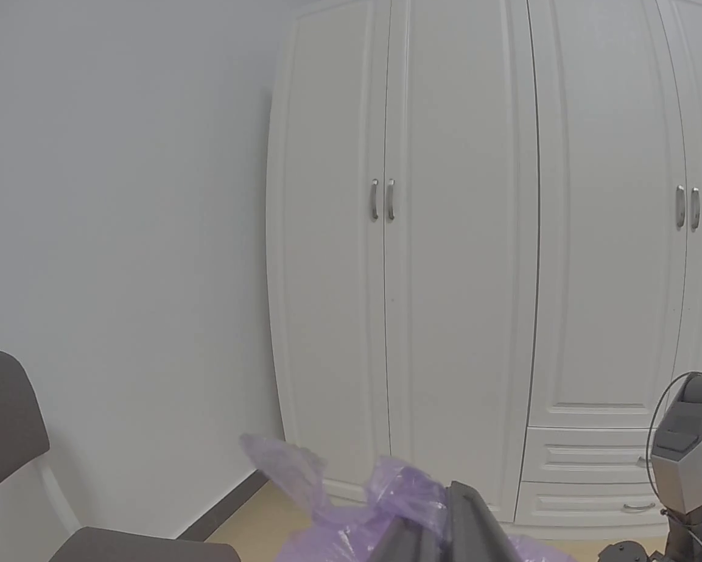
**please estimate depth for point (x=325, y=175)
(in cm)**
91.3 cm from the camera.

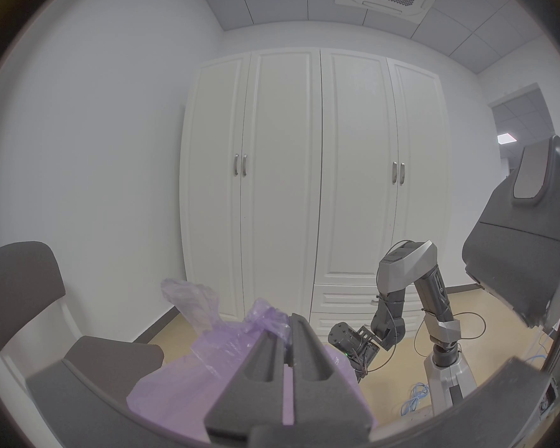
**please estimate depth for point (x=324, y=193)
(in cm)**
75.8 cm from the camera.

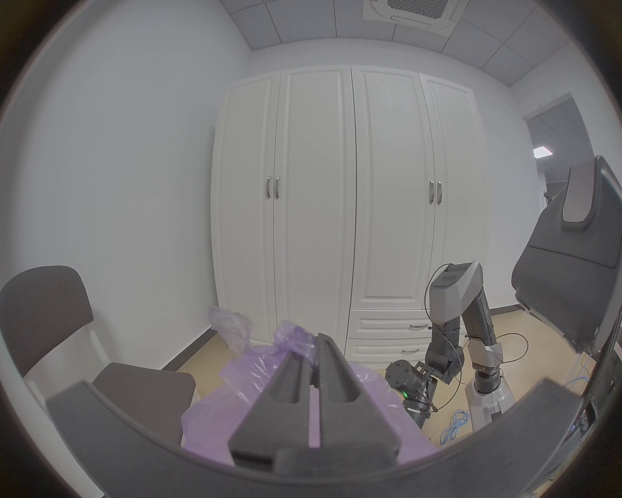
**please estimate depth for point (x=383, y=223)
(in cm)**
73.6 cm from the camera.

